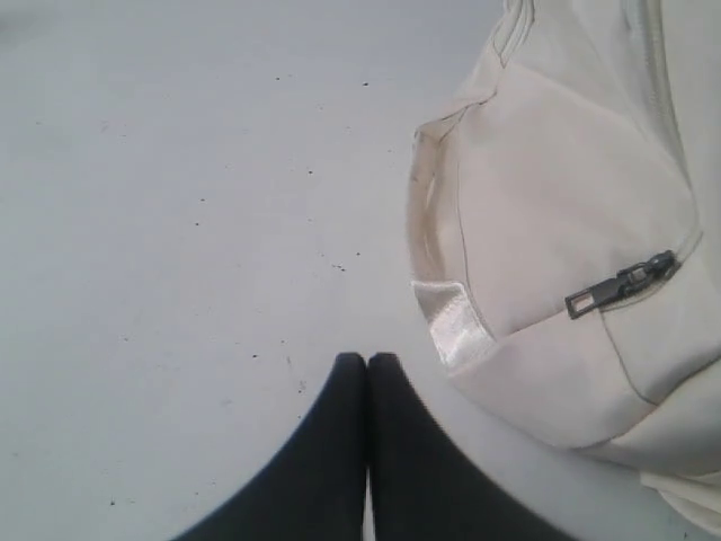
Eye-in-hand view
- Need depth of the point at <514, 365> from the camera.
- 23.1 cm from the camera.
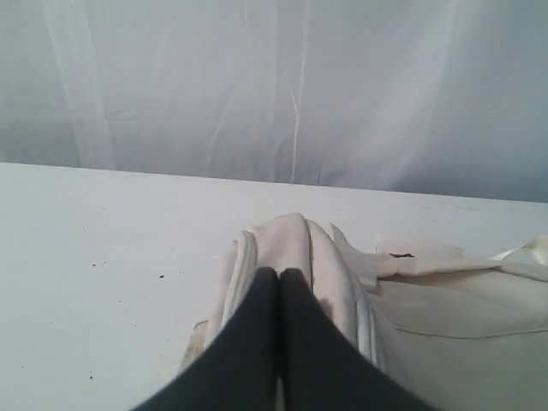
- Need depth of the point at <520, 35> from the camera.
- 63.9 cm from the camera.
